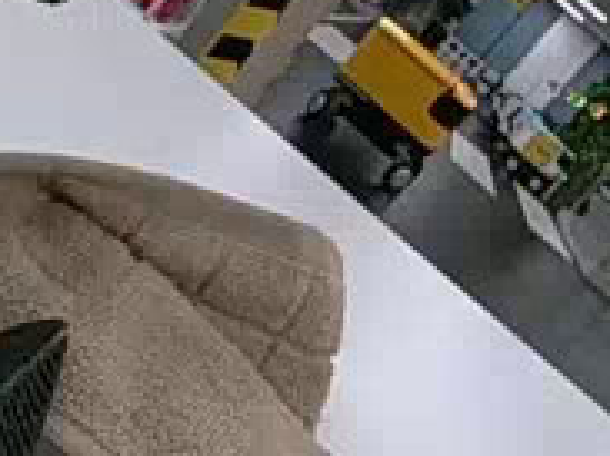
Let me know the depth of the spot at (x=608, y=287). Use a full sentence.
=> Relative to the camera, the spot at (x=608, y=287) sits at a depth of 6.54m.
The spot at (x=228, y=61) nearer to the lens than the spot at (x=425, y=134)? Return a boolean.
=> true
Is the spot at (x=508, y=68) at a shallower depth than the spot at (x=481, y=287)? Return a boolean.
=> false
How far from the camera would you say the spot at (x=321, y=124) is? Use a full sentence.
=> The image puts the spot at (x=321, y=124) at a depth of 4.39m.
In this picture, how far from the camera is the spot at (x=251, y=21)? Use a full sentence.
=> The camera is separated from the spot at (x=251, y=21) by 1.99m.
